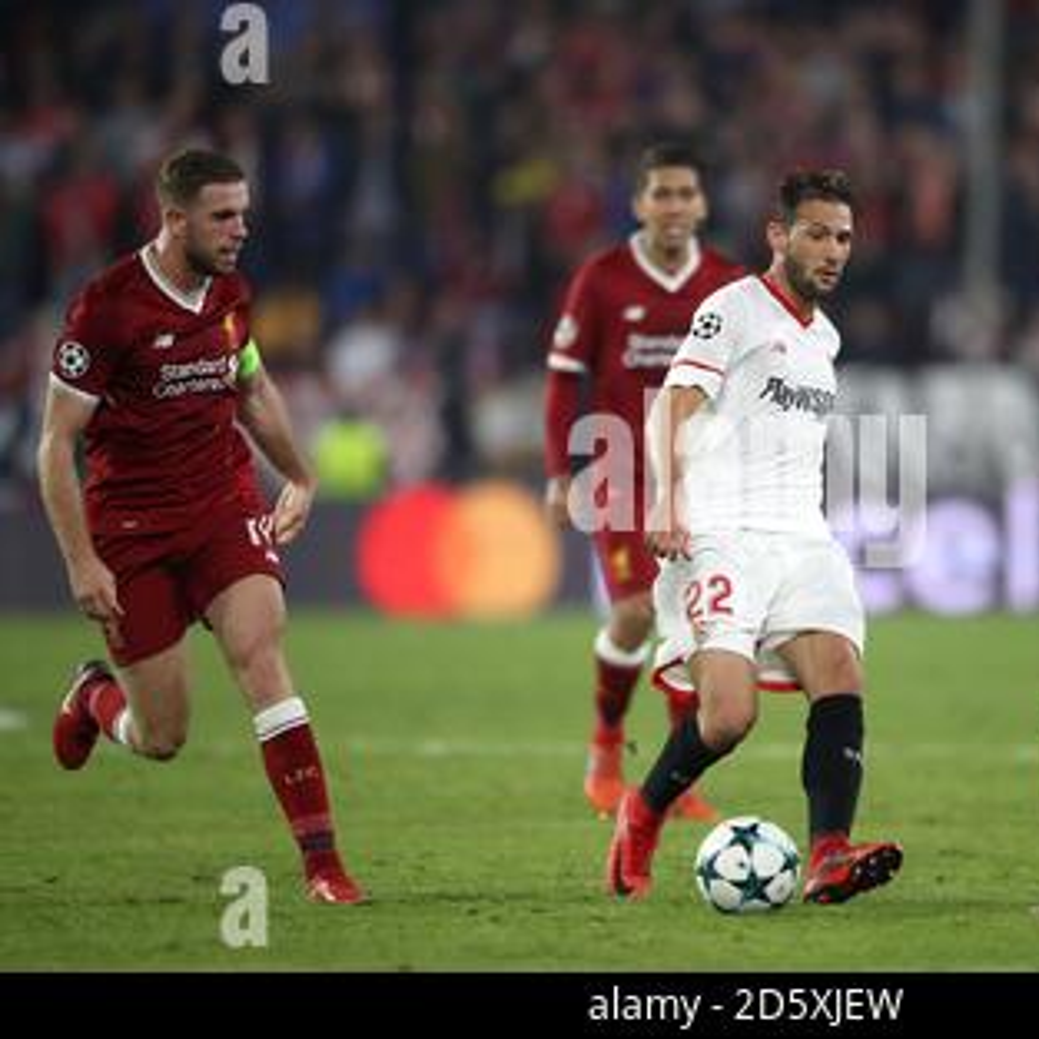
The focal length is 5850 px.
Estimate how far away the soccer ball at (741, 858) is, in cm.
1720.3
